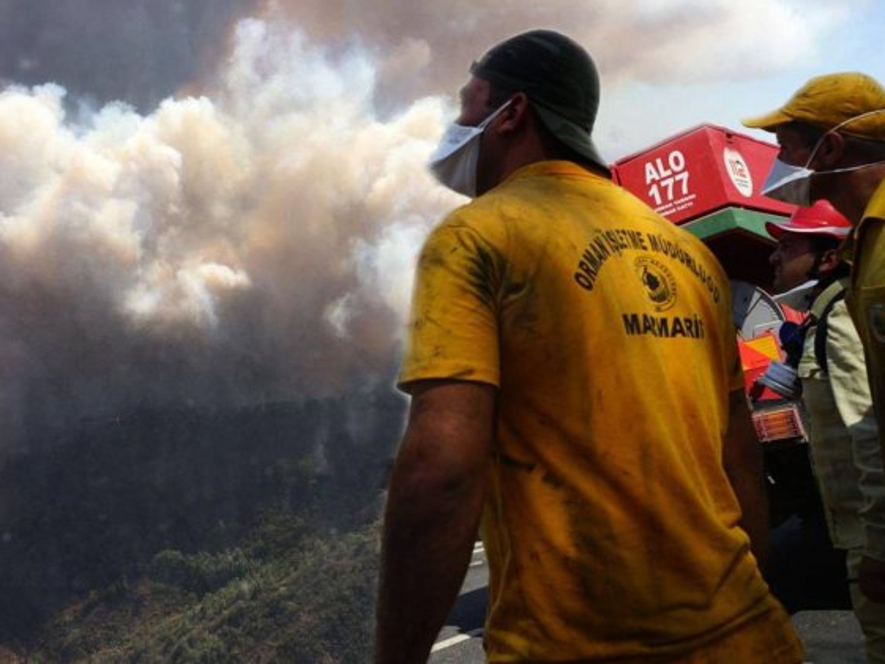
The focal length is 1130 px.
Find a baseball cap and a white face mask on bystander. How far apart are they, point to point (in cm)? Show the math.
Baseball cap: at (549, 84), depth ≈ 154.3 cm
White face mask on bystander: at (461, 155), depth ≈ 165.6 cm
Gap across the image ≈ 13.4 cm
Depth gap = 165.6 − 154.3 = 11.3 cm
Distance = √(gap across the image² + depth gap²) = √(13.4² + 11.3²) = 17.5 cm
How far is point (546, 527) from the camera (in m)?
1.338
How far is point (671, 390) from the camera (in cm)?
142.2
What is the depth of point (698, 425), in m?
1.450
